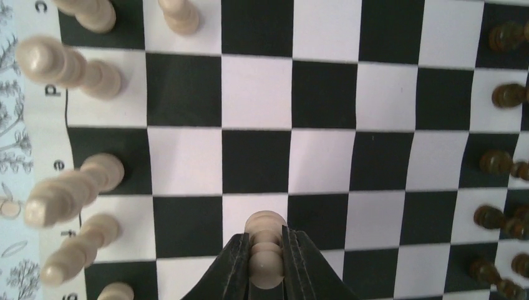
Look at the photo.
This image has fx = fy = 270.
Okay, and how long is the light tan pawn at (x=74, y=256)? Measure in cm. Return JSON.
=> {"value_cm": 4.1}
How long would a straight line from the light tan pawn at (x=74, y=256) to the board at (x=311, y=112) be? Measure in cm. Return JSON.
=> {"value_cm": 12.8}
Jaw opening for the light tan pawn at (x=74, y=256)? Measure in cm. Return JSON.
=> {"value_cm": 1.5}
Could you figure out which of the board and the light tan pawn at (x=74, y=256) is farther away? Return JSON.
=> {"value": "board"}
